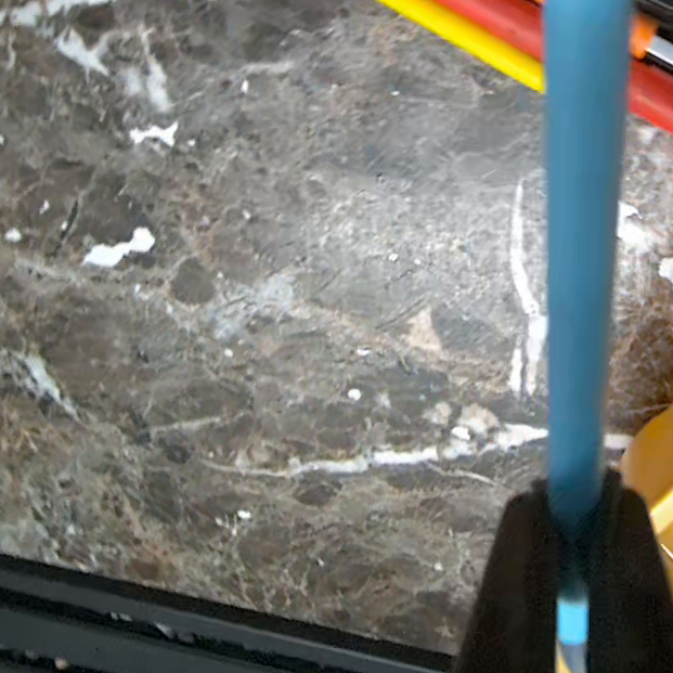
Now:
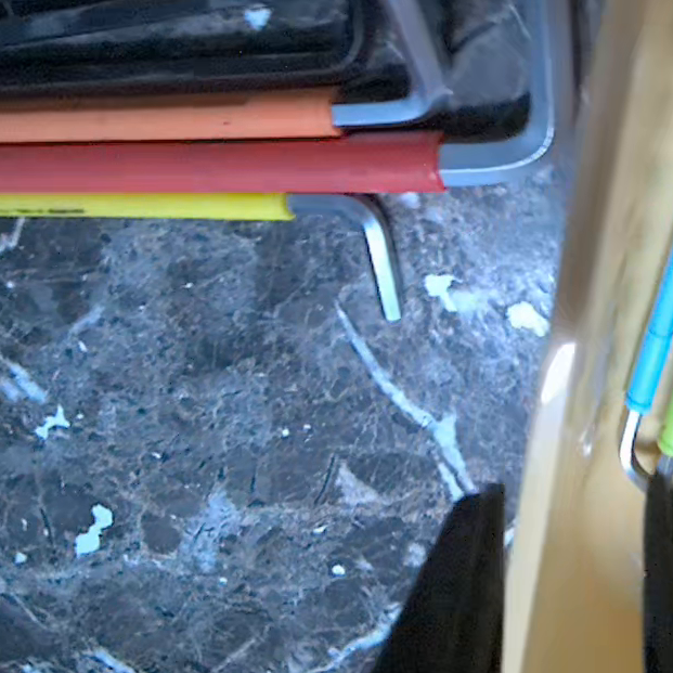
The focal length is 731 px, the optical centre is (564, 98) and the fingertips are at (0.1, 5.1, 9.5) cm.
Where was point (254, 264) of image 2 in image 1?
[471, 109]
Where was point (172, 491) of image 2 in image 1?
[237, 253]
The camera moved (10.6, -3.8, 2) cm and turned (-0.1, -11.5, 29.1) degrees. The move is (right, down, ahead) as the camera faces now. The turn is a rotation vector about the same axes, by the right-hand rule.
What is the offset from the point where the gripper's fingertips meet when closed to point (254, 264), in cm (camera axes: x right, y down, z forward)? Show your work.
Match in image 1: (471, 109)
Lens distortion: small
Corrected for the turn = (471, 109) rotated by (0.1, 11.5, -29.1) degrees = (629, 115)
Disparity in x = 629 - 254 = 375 px
Pixels from centre = 629 - 564 = 65 px
Depth = (focal length * move right - pixels from centre * move ahead) / disparity = (731 * 10.6 - 65 * 2) / 375 = (7748.6 - 130) / 375 = 7618.6 / 375 = 20.3 cm
Right of the camera ~ -8.6 cm
Down from the camera ~ 4.3 cm
From the fingertips = (right, down, depth) - fingertips = (-8.6, 4.3, 20.3) - (0.1, 5.1, 9.5) = (-8.7, -0.8, 10.8) cm
If I closed now, would that point be between the fingertips? no
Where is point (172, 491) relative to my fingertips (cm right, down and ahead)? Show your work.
Match in image 1: (237, 253)
Lens distortion: small
Corrected for the turn = (237, 253) rotated by (0.1, 11.5, -29.1) degrees = (502, 340)
Disparity in x = 502 - 172 = 330 px
Pixels from centre = 502 - 564 = -62 px
Depth = (focal length * move right - pixels from centre * move ahead) / disparity = (731 * 10.6 - (-62) * 2) / 330 = (7748.6 - (-124)) / 330 = 7872.6 / 330 = 23.9 cm
Right of the camera ~ -12.9 cm
Down from the camera ~ 11.9 cm
From the fingertips = (right, down, depth) - fingertips = (-12.9, 11.9, 23.9) - (0.1, 5.1, 9.5) = (-13.0, 6.8, 14.4) cm
If I closed now, would that point be between the fingertips? no
